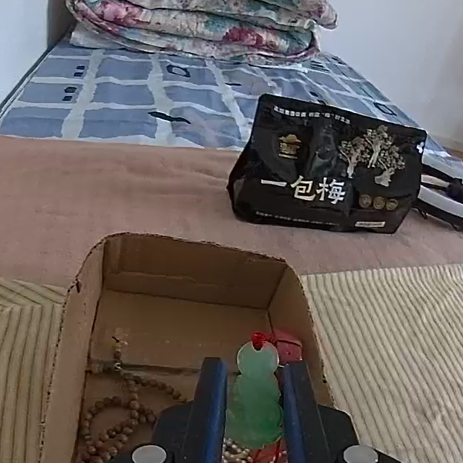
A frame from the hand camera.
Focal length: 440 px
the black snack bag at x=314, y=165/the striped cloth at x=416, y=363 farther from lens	black snack bag
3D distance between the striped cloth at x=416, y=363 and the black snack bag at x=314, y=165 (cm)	25
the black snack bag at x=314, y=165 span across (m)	0.15
